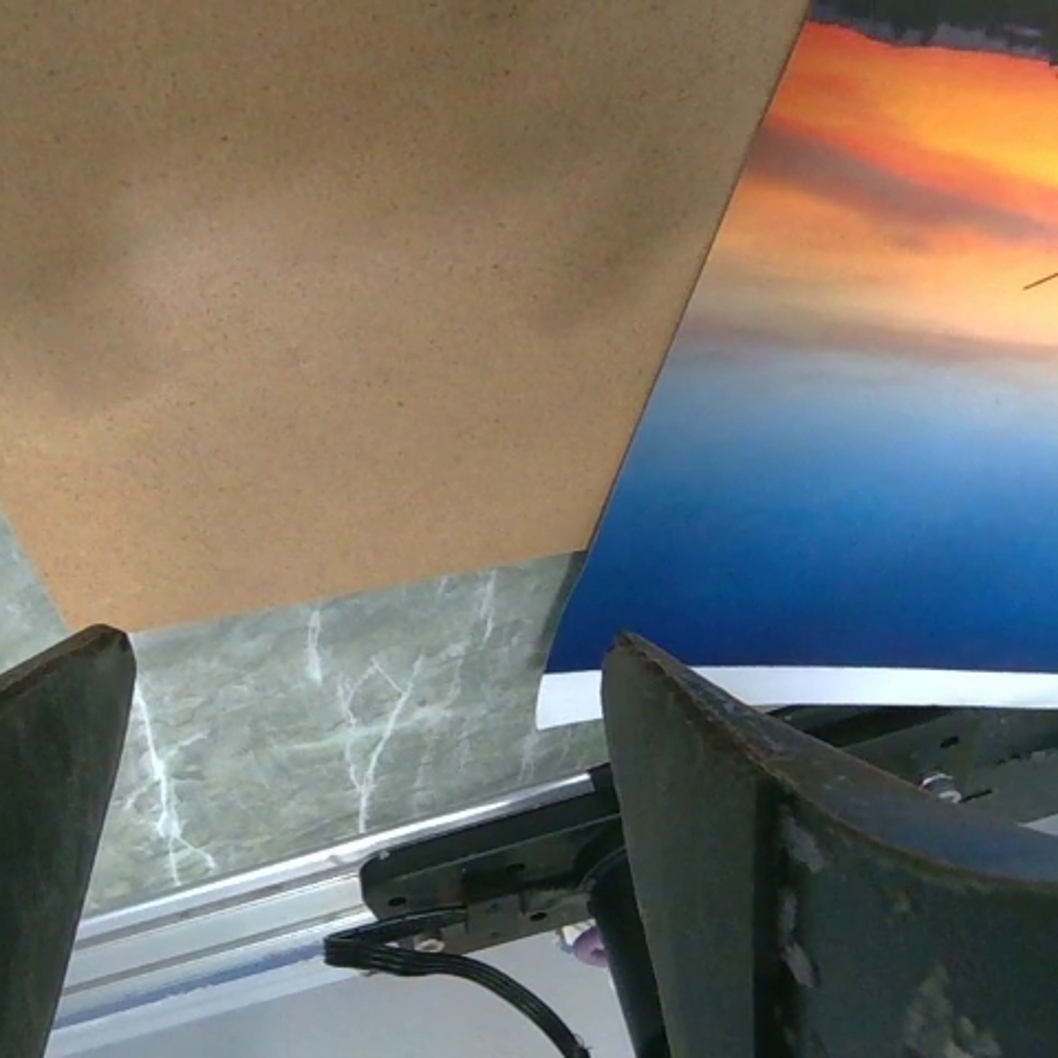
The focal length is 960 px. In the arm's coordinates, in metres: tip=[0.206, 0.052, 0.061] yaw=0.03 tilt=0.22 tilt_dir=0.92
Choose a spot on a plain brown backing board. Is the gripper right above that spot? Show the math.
Plain brown backing board: pixel (283, 252)
Where the gripper would land: (335, 447)
Error right in the image ~ -0.007 m
Error up in the image ~ 0.041 m
Image right, in the arm's axes = (cos(yaw), sin(yaw)) = (cos(0.03), sin(0.03)) = (1.000, 0.030)
Image up, in the arm's axes = (-sin(yaw), cos(yaw)) = (-0.030, 1.000)
Move = error right * image right + error up * image up = -0.007 * (1.000, 0.030) + 0.041 * (-0.030, 1.000) = (-0.008, 0.041) m
Target = tip + move = (0.206, 0.052) + (-0.008, 0.041) = (0.198, 0.093) m
Length of the move = sqrt((-0.008)**2 + 0.041**2) = 0.042 m
Lined up (within 0.02 m)? 0.042 >= 0.02, so no
